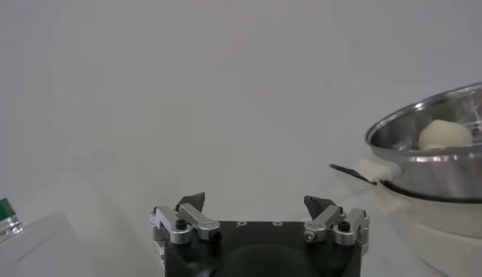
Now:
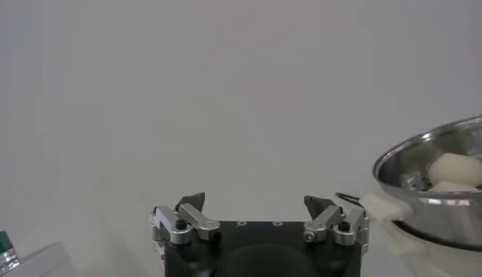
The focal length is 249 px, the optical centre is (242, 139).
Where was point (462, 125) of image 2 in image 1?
[452, 94]
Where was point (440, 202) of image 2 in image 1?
[427, 159]
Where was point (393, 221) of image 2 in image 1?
[381, 181]
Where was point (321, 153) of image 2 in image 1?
[317, 125]
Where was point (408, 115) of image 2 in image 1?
[403, 88]
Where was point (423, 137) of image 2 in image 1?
[415, 106]
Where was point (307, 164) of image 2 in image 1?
[302, 136]
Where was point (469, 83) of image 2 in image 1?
[464, 57]
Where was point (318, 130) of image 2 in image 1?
[314, 102]
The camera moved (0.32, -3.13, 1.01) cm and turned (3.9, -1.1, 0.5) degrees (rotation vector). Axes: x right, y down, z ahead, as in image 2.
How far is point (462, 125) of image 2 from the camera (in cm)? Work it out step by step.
Match in image 1: (452, 94)
Lens distortion: small
Without the rotation = (452, 94) rotated by (-3.9, 1.1, -0.5) degrees = (458, 109)
Parallax in y = 109 - 125 = -16 px
Pixels from centre = 109 - 139 = -30 px
Depth = (focal length * move down - pixels from centre * move ahead) / parallax = (249 * (-3.13) - (-30) * 1.01) / (-16) = (-779.37 - (-30.3)) / (-16) = -749.07 / (-16) = 46.8 cm
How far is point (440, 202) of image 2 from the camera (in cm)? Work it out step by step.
Match in image 1: (427, 159)
Lens distortion: small
Without the rotation = (427, 159) rotated by (-3.9, 1.1, -0.5) degrees = (436, 175)
Parallax in y = 175 - 202 = -27 px
Pixels from centre = 175 - 139 = 36 px
Depth = (focal length * move down - pixels from centre * move ahead) / parallax = (249 * (-3.13) - 36 * 1.01) / (-27) = (-779.37 - 36.36) / (-27) = -815.73 / (-27) = 30.2 cm
